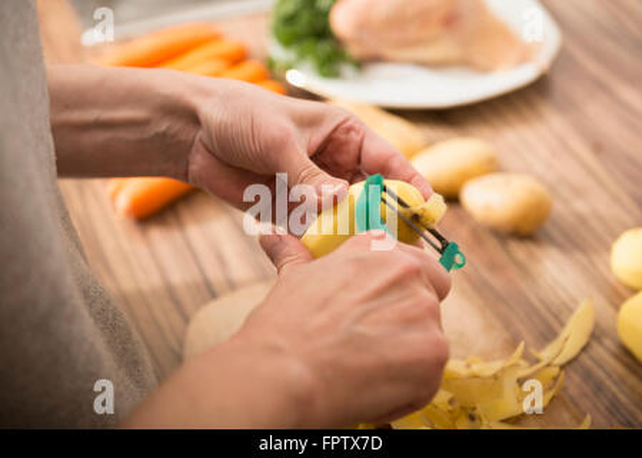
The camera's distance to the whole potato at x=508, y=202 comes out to seventy centimetres.
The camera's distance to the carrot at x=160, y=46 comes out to eighty-nine centimetres.
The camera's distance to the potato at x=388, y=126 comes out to seventy-eight centimetres.
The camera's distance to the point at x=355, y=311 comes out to forty-seven centimetres.
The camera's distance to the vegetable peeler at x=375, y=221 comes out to fifty-two centimetres.
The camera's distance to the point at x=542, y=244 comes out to seventy-one centimetres.
